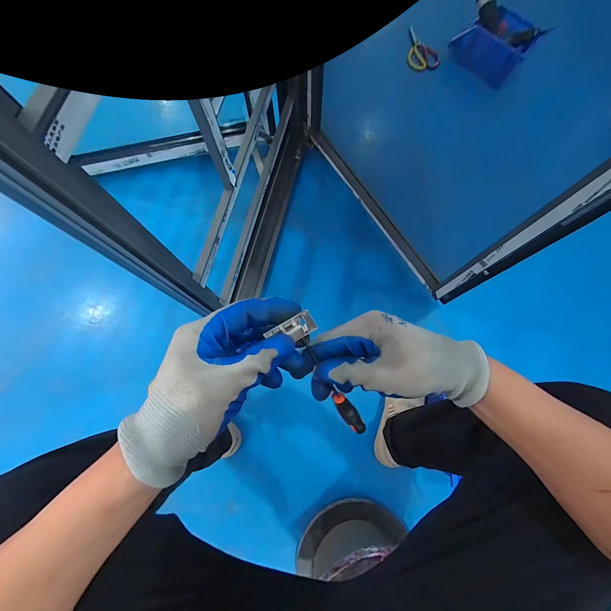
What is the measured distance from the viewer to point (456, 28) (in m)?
0.948

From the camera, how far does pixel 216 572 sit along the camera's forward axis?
1.066ft

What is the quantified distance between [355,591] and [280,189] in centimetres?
87.1

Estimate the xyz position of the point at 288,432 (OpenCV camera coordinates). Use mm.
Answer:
(-45, 326, 733)

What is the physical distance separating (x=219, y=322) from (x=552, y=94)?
1416 millimetres

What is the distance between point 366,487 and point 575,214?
2.176 ft

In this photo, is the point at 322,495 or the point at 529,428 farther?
the point at 322,495

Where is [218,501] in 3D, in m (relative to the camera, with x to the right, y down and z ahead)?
(-0.200, 0.448, 0.651)

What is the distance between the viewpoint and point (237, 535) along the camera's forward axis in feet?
2.088

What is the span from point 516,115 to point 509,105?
5.1cm

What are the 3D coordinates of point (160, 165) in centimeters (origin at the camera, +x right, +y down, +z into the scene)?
(-43.7, -42.0, 85.5)

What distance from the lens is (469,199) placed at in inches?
44.18

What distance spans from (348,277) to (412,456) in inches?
17.95

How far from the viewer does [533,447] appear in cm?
23.0

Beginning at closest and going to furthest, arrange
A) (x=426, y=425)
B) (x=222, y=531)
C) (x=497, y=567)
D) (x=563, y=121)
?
(x=497, y=567) → (x=426, y=425) → (x=222, y=531) → (x=563, y=121)

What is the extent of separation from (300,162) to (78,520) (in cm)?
93.1

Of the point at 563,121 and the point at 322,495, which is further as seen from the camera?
the point at 563,121

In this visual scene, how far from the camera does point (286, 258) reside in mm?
821

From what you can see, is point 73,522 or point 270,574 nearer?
point 73,522

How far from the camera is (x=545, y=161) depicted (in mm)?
906

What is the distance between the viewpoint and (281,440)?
728 mm

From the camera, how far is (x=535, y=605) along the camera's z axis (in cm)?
27.9

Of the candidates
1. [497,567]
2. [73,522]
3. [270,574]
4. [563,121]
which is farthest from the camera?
[563,121]
